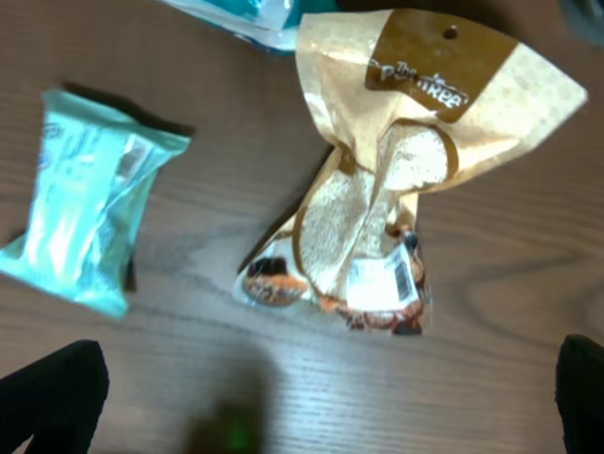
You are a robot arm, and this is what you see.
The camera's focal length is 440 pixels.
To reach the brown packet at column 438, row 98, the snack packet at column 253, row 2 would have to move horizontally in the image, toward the right.
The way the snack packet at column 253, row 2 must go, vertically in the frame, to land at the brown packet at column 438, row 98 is down.
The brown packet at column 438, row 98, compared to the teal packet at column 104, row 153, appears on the right side in the image.
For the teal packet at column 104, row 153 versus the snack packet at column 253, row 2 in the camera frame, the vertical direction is down.
